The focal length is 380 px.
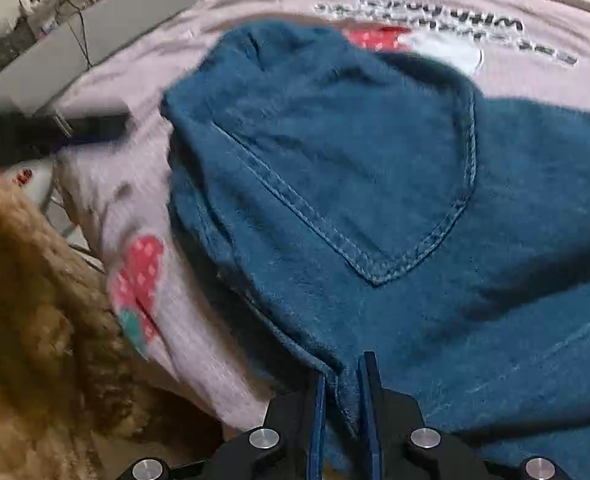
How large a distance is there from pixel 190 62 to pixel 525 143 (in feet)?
1.047

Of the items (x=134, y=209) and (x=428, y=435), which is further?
(x=134, y=209)

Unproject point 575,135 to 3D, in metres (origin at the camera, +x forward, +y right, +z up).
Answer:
(0.133, 0.127, 0.052)

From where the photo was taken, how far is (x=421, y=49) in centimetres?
26.3

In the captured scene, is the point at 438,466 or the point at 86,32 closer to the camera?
the point at 438,466

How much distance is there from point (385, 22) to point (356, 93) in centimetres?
20.0

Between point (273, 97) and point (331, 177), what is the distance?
0.178ft

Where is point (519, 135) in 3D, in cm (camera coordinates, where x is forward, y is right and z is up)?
(14.2, 9.9, 5.0)

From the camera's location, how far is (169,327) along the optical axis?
0.179m

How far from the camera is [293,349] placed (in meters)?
0.119

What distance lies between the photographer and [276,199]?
0.149m

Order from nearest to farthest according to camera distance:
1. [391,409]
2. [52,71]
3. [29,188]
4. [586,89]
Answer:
[391,409], [586,89], [29,188], [52,71]

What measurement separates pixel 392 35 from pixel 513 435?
1.048ft

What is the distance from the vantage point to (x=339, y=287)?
0.129 meters

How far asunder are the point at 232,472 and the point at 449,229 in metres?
0.109

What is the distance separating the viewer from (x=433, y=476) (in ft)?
0.196

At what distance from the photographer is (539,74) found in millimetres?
209

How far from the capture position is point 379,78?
0.588 feet

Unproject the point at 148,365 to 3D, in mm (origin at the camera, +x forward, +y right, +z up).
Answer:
(203, -89, -72)

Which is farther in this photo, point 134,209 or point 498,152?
point 134,209

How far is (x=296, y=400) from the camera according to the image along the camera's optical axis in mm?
92

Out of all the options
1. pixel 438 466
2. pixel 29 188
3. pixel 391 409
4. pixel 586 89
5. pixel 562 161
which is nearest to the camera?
pixel 438 466

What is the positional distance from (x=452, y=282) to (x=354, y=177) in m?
0.061
